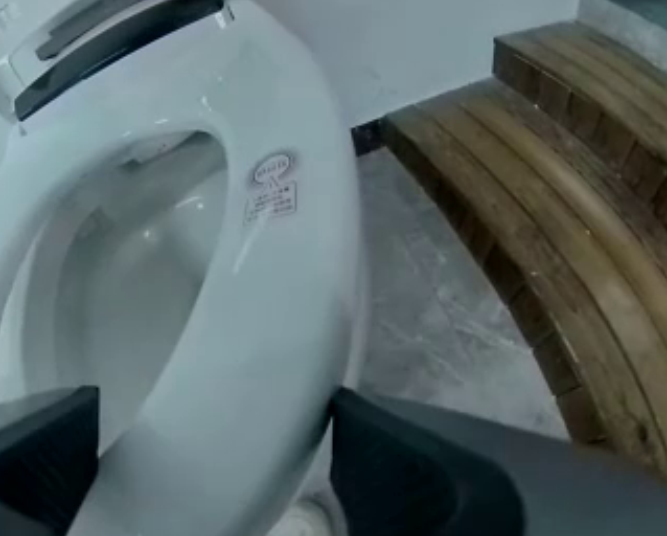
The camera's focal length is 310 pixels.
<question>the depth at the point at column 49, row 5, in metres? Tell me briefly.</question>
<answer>Roughly 0.204 m.</answer>
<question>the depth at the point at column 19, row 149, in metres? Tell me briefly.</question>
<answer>Roughly 0.233 m.</answer>
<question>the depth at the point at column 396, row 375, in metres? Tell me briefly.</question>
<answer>Roughly 0.541 m.</answer>
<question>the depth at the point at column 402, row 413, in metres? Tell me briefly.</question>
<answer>Roughly 0.077 m.</answer>
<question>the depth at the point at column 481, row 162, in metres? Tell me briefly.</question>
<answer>Roughly 0.628 m.</answer>
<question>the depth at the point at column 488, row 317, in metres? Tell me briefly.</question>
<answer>Roughly 0.578 m.</answer>
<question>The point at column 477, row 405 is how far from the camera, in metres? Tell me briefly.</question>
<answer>Close to 0.508 m.</answer>
